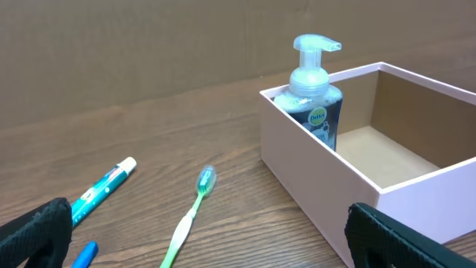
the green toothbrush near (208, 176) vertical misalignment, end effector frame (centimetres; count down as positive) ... 15
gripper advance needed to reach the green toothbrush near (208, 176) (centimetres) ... 20
